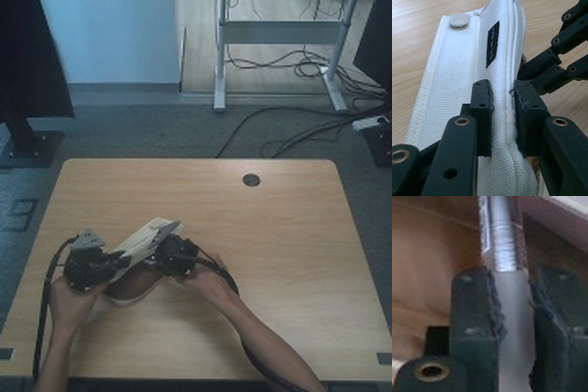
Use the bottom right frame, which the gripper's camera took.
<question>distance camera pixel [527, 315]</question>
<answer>Roughly 3.6 inches</answer>
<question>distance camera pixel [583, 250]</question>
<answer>Roughly 5.5 inches</answer>
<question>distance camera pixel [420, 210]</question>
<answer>Roughly 5.5 inches</answer>
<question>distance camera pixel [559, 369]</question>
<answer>Roughly 2.9 inches</answer>
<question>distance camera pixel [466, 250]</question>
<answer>Roughly 5.4 inches</answer>
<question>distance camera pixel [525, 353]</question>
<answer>Roughly 3.5 inches</answer>
